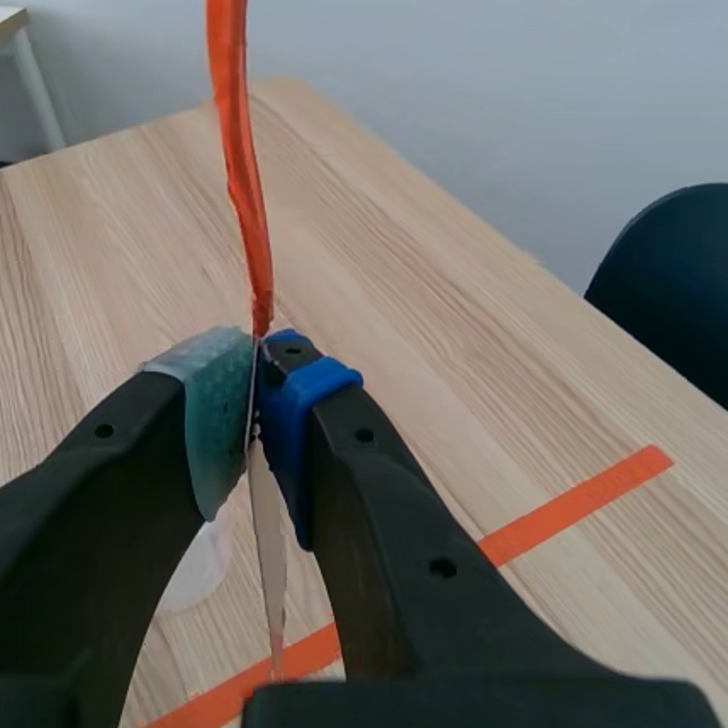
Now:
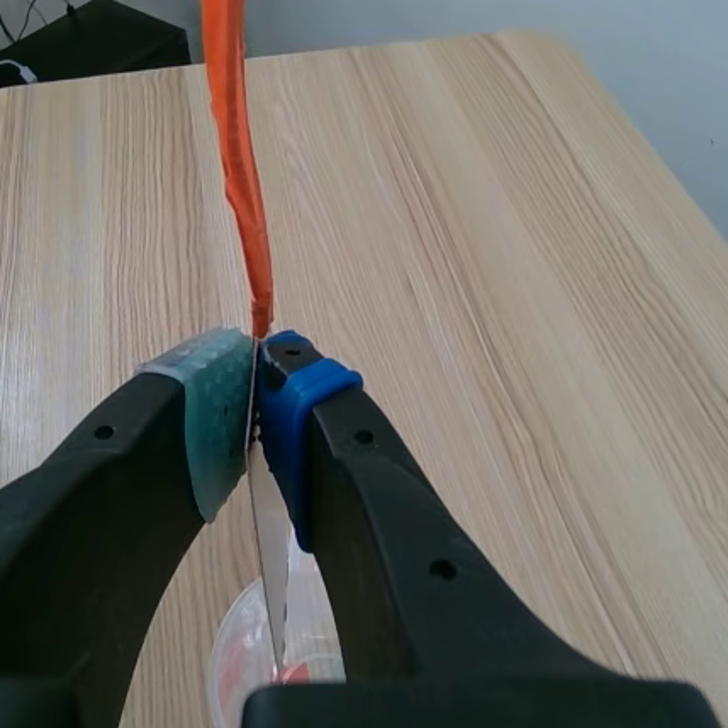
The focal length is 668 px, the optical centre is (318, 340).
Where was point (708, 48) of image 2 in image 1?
[428, 70]
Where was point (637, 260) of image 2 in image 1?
[379, 215]
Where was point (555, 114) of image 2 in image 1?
[306, 135]
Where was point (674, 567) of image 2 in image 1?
[432, 403]
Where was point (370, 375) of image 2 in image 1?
[185, 342]
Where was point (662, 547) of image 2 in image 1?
[422, 392]
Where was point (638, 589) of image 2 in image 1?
[408, 424]
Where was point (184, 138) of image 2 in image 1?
[10, 219]
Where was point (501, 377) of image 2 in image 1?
[287, 317]
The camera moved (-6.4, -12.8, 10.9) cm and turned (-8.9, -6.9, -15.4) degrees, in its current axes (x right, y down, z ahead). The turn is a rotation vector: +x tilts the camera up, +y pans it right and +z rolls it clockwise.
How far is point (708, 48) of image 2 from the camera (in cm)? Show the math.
Same point in image 1: (428, 70)
Lens distortion: too large to triangulate
Depth: about 77.9 cm
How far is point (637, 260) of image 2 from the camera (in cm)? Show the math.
Same point in image 1: (379, 215)
Lens distortion: small
Corrected for the turn = (379, 215) rotated by (8.9, 6.9, 15.4) degrees = (513, 134)
Disparity in y = 134 - 260 = -126 px
Pixels from centre = 134 - 340 = -206 px
Depth = (focal length * move down - pixels from centre * move ahead) / disparity = (668 * (-12.8) - (-206) * 10.9) / (-126) = (-8550.4 - (-2245.4)) / (-126) = -6305 / (-126) = 50.0 cm
